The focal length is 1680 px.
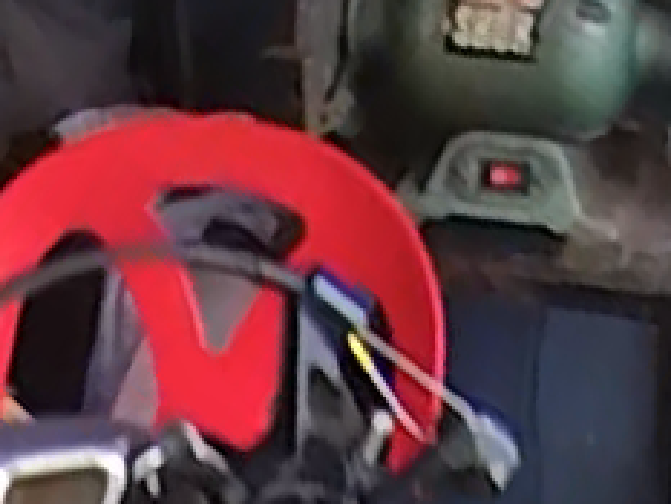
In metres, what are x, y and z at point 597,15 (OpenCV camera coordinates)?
(0.162, -0.146, 1.047)

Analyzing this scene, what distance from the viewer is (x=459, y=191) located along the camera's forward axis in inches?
45.80

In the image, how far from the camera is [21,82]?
1433mm

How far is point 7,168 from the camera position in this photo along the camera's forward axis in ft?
4.774

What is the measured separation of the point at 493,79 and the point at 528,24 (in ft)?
0.157

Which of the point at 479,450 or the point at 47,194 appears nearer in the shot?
the point at 479,450

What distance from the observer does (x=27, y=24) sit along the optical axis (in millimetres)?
1412

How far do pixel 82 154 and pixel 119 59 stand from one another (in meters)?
0.228

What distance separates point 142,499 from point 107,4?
4.193ft

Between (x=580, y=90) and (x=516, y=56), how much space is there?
0.047 metres

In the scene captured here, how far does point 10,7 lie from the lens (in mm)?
1409

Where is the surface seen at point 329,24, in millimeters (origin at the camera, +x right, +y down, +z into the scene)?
(-4, -156, 1144)

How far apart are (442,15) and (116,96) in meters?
0.483

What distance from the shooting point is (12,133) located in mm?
1455

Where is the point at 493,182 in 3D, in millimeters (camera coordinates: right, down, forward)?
(107, -47, 1150)

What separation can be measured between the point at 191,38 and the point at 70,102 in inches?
7.32

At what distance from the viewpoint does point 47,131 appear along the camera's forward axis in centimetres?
144.6

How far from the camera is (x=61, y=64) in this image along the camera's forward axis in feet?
4.721

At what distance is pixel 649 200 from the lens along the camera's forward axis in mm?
1116
